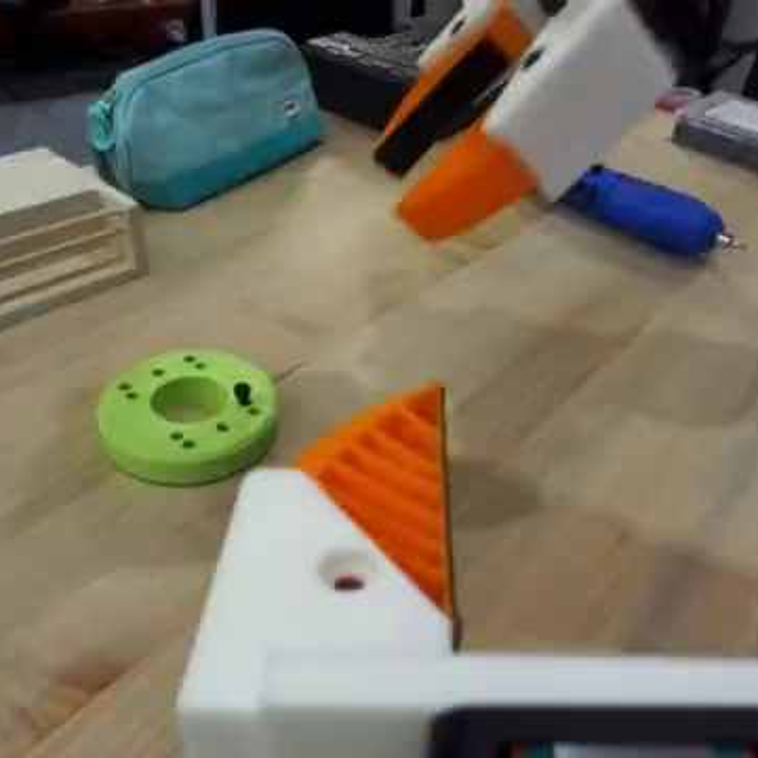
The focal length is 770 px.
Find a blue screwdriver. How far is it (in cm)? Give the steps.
Location: (643, 209)
Edge pixels: (642, 242), (666, 188)
Apparent size = sqrt((666 - 642)^2 + (242 - 188)^2) = 59 px
Real size ≈ 4.7 cm
Distance = focal length * real size / apparent size = 770 * 4.7 / 59 = 61.3 cm
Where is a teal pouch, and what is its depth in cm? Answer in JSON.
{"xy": [207, 114], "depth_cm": 60.0}
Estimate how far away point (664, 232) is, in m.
0.61
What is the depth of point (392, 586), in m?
0.13
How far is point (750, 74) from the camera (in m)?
1.73
